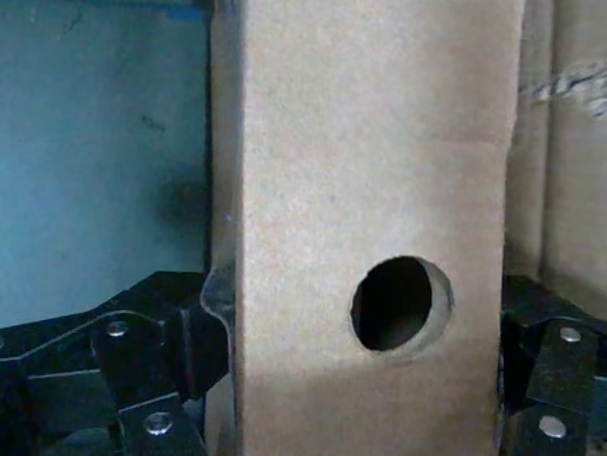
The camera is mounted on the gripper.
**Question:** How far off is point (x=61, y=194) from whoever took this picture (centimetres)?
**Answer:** About 21.9 cm

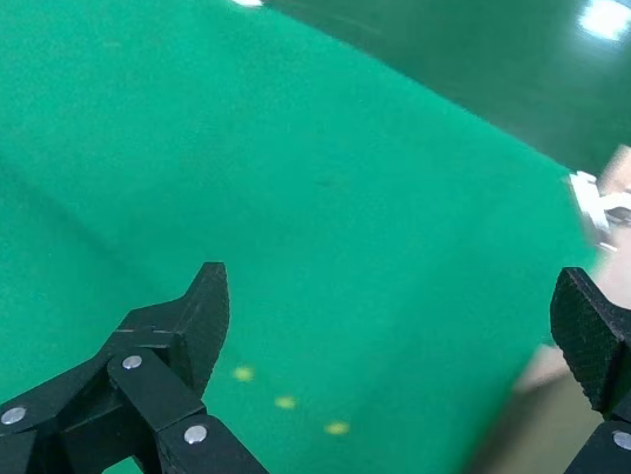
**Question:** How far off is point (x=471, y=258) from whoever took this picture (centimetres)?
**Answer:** About 46.1 cm

